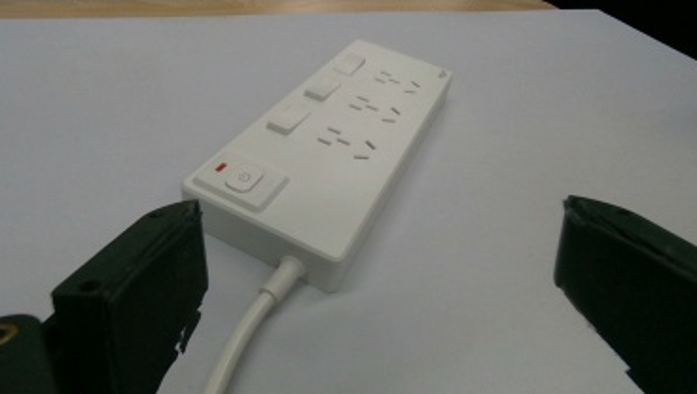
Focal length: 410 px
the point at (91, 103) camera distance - 265 mm
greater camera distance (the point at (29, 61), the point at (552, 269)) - The point at (29, 61)
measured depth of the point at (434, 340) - 185 mm
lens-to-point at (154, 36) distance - 339 mm
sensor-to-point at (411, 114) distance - 269 mm
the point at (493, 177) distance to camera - 277 mm
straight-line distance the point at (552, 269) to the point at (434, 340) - 86 mm
